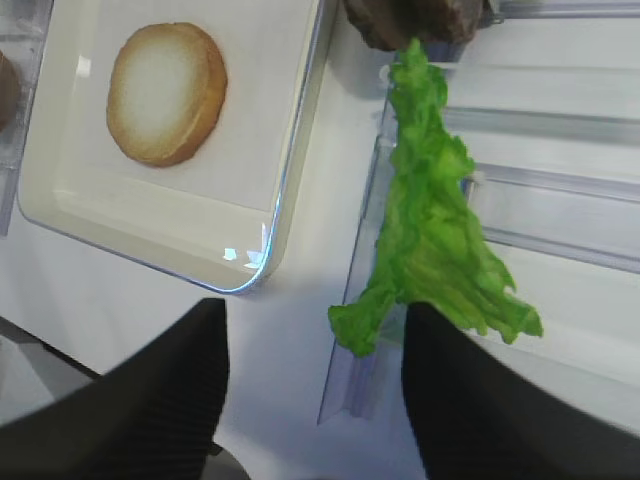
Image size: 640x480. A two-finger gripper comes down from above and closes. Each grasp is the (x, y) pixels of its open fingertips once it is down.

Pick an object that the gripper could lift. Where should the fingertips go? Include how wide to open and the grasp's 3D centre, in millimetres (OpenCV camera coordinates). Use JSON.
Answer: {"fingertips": [[363, 194], [586, 299]], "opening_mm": 80, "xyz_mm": [46, 5, 162]}

